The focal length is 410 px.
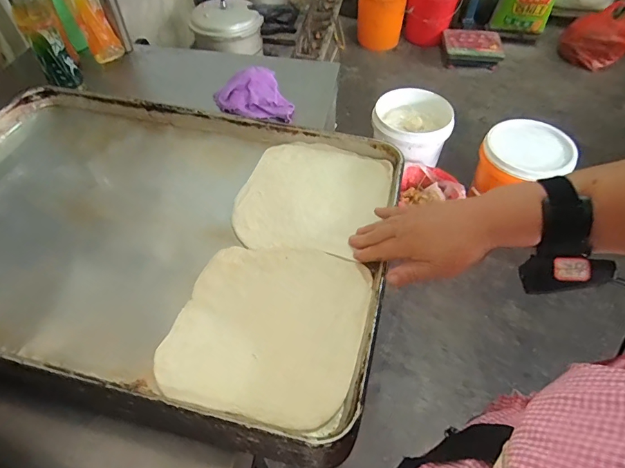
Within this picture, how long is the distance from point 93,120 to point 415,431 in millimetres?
1137

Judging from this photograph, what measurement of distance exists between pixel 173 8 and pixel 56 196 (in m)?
1.441

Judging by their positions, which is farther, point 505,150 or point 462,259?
point 505,150

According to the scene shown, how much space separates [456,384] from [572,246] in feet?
3.449

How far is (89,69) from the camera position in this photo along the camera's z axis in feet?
3.137

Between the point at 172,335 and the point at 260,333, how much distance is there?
0.293 feet

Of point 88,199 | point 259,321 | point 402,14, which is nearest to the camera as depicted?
point 259,321

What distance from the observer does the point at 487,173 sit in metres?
1.518

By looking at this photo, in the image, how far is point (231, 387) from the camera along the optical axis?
385 millimetres

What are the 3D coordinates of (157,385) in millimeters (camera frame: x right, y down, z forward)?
(-147, 144, 387)

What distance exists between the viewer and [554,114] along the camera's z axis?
7.680ft

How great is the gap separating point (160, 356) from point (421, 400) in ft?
3.476

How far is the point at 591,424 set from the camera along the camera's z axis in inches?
8.21

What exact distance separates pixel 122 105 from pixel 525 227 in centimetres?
59.7

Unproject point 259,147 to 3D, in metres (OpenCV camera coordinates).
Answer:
(-0.078, -0.127, 0.598)

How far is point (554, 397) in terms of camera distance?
24.1 centimetres

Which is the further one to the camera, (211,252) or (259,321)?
(211,252)

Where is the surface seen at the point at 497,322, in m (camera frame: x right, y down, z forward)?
(0.662, 0.318, 1.460)

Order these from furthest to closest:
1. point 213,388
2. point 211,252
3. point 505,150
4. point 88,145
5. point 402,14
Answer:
point 402,14 > point 505,150 > point 88,145 > point 211,252 > point 213,388

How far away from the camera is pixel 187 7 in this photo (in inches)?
69.18

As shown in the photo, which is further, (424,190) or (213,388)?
(424,190)

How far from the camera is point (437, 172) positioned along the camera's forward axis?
156.2 centimetres

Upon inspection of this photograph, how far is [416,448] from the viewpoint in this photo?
1161 mm
